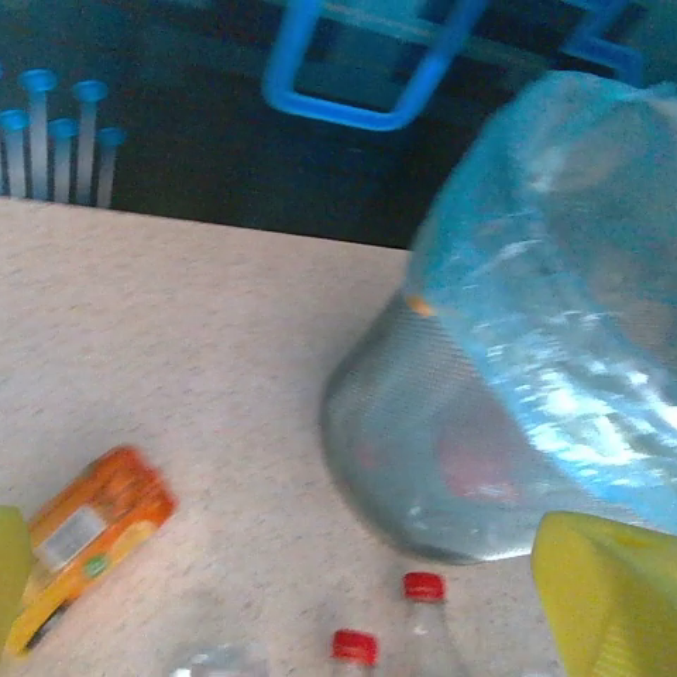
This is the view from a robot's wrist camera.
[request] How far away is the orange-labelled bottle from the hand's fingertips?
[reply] 26.4 centimetres
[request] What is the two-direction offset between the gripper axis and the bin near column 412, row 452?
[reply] right: 8.5 centimetres, down: 15.1 centimetres
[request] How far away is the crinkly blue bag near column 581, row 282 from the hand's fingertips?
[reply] 18.3 centimetres
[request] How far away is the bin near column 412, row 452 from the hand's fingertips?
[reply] 27.5 centimetres
